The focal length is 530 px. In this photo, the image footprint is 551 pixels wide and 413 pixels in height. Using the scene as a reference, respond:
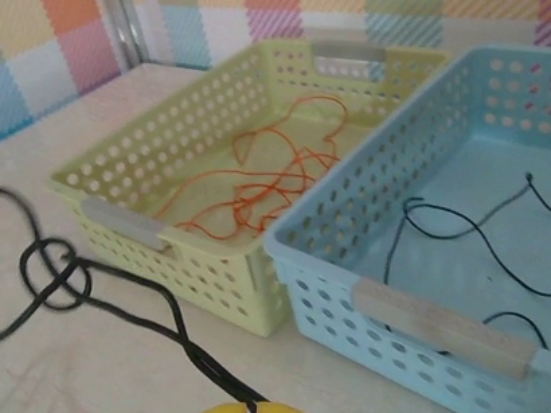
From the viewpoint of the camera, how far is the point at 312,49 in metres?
0.530

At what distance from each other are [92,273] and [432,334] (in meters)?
0.295

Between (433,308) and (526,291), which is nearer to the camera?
(433,308)

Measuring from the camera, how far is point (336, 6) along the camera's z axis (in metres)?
0.610

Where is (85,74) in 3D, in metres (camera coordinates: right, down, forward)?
(-0.301, -0.208, 0.827)

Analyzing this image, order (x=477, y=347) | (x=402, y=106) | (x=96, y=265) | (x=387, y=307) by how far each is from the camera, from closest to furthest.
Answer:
(x=477, y=347)
(x=387, y=307)
(x=402, y=106)
(x=96, y=265)

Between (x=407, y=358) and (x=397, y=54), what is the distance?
0.979 feet

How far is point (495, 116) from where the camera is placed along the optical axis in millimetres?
466

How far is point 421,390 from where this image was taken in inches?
11.16

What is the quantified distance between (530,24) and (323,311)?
1.187 ft

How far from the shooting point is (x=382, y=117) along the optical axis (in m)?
0.520

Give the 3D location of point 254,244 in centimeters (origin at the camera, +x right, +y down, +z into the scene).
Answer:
(-1.2, 2.1, 28.9)

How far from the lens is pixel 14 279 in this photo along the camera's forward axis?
43.6 cm

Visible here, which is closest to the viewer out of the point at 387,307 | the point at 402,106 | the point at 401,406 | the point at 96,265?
the point at 387,307

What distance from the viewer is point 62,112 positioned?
2.377ft

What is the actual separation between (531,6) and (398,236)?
10.19 inches

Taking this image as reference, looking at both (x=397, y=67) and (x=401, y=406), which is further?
(x=397, y=67)

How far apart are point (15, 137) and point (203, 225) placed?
38.6cm

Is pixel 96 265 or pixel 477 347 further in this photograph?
pixel 96 265

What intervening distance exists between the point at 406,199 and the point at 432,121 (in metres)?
0.064

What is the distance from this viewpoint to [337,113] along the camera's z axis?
549mm

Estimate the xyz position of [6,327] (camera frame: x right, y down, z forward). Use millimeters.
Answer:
(-207, 93, 388)

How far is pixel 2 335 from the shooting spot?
0.382 meters
